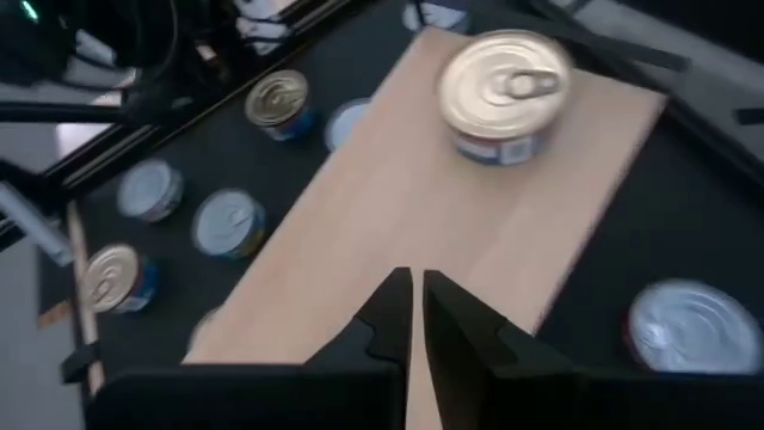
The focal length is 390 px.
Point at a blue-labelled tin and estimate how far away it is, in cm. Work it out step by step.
Pixel: (121, 281)
Edge pixels: (84, 278), (158, 278)
Span in pixels = 158 − 84 = 74 px
True span ≈ 9.1 cm
Depth = focal length × true span ÷ span in pixels = 390 × 9.1 ÷ 74 = 48.0 cm
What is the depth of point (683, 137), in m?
0.386
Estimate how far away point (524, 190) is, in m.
0.262
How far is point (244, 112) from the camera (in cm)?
57.8
